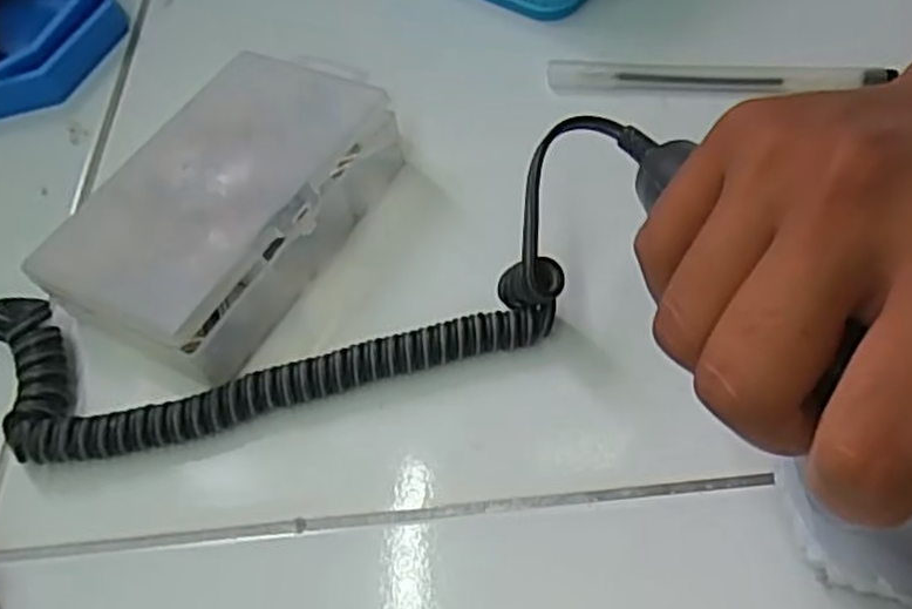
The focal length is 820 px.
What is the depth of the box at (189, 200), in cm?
29.4
